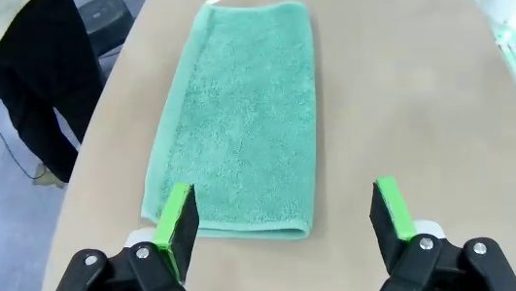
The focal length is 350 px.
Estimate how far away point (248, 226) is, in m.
0.330
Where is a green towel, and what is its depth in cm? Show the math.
Location: (236, 135)
Endpoints: (162, 116), (315, 121)
Apparent span = √((315 - 162)² + (121 - 116)²) = 153 px
Actual span ≈ 18.5 cm
Distance = focal length × actual span / apparent span = 350 × 18.5 / 153 = 42.3 cm
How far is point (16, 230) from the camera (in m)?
1.154
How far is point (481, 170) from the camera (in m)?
0.364
